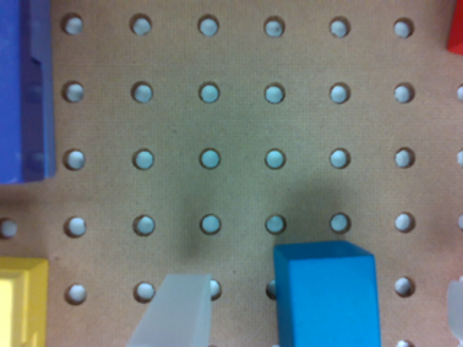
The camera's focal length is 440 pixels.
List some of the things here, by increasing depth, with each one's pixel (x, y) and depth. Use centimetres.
dark blue plastic block: [26, 107], 14.2 cm
light blue block: [327, 291], 14.3 cm
yellow plastic block: [23, 282], 14.5 cm

